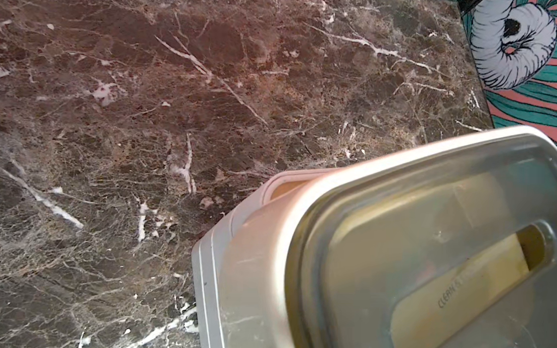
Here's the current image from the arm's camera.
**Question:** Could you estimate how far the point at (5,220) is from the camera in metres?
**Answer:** roughly 0.334 m

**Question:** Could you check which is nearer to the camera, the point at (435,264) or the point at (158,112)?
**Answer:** the point at (435,264)

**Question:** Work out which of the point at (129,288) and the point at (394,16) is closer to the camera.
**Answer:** the point at (129,288)

